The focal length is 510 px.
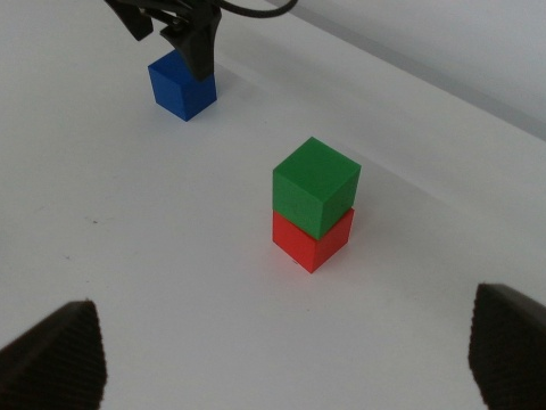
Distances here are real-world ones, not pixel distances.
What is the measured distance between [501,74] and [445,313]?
1.121 ft

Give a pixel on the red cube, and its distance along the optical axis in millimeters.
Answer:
(313, 242), 414 millimeters

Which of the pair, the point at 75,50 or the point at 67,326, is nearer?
the point at 67,326

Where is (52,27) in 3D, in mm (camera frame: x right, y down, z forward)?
(-279, -224, 650)

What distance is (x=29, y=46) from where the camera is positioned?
24.74 inches

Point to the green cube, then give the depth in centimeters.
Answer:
(316, 185), 38.3 centimeters

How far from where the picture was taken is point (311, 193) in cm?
37.9

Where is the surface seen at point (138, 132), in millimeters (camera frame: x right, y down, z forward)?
(-144, -77, 546)

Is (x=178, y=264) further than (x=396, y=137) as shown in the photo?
No

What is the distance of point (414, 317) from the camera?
1.399ft

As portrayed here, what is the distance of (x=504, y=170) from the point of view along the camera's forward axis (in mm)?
534

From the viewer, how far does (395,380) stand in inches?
15.48

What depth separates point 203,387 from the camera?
38.5 cm

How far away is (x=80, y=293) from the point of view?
429mm

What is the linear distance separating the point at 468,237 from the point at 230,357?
0.243 m

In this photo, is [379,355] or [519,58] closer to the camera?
[379,355]

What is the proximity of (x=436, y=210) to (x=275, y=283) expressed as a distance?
0.175m

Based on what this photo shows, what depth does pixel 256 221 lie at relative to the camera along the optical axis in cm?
48.1

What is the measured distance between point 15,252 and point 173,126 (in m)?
0.201

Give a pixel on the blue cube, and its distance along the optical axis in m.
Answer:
(180, 87), 0.531 m
